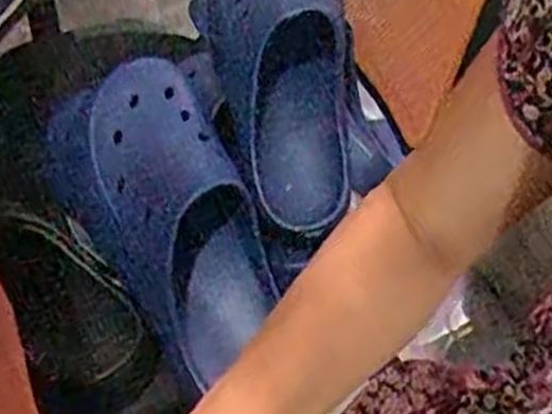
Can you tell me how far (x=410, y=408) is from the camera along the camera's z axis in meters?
0.53

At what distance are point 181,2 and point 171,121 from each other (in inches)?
46.28

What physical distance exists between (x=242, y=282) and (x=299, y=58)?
193 mm

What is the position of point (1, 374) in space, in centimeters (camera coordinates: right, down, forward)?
(-20.5, 12.5, 64.4)

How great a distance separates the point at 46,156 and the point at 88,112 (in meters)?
0.05

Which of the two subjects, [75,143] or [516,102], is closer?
[516,102]

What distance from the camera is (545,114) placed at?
346 millimetres

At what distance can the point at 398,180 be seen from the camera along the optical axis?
0.43m

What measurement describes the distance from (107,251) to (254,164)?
141 millimetres

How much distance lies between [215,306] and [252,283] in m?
0.04

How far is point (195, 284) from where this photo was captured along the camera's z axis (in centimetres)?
69.1

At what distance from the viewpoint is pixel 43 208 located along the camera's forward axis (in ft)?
2.20

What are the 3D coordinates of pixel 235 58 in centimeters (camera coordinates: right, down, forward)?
(-3.4, -12.6, 71.7)

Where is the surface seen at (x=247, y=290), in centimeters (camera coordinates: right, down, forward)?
(-2.4, 6.9, 70.3)

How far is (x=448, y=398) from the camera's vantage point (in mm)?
494

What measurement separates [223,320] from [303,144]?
0.546 ft

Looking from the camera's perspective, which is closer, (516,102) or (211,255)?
(516,102)

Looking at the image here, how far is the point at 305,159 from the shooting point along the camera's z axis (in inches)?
29.13

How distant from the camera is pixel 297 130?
72.9cm

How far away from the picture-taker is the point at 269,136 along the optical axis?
0.72 m

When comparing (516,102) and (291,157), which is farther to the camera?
(291,157)
